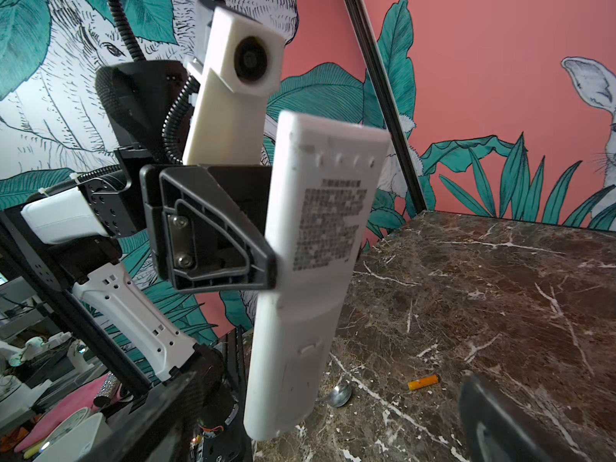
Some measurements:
Need to move the gripper away from the metal spoon @ (339, 394) — which way sideways should it go?
(A) left (B) right
(A)
is the remote @ (312, 270) down or up from the metal spoon @ (339, 394) in the photo? select one
(A) down (B) up
(B)
With respect to the metal spoon @ (339, 394), where is the remote @ (312, 270) in depth from the camera: closer or farther?
(A) farther (B) closer
(B)
